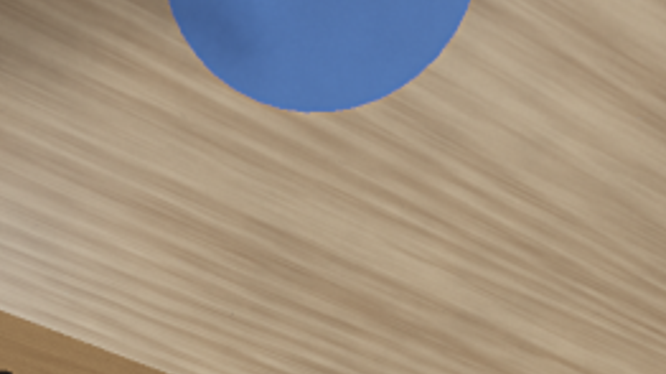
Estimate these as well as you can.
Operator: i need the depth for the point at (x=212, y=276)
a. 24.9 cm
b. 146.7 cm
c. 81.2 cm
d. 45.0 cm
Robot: a
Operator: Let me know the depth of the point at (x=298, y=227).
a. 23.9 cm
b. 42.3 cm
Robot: a
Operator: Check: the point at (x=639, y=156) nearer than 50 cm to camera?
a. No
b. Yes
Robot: b
